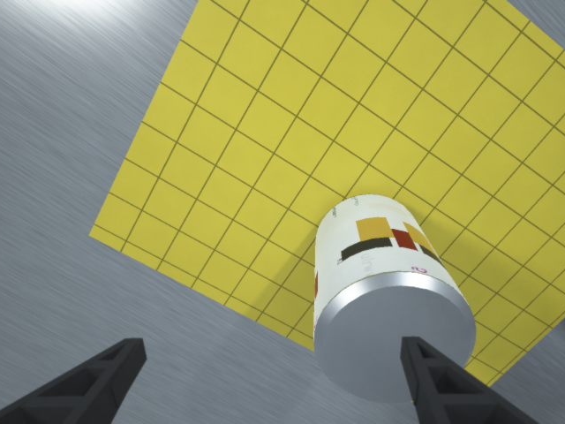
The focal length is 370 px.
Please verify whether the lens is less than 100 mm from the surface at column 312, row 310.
no

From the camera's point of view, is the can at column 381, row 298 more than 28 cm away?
no

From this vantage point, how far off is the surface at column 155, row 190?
about 26 cm

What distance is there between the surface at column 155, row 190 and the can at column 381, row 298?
about 18 cm

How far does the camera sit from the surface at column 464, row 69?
about 21 cm

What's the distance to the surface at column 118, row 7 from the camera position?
about 22 cm

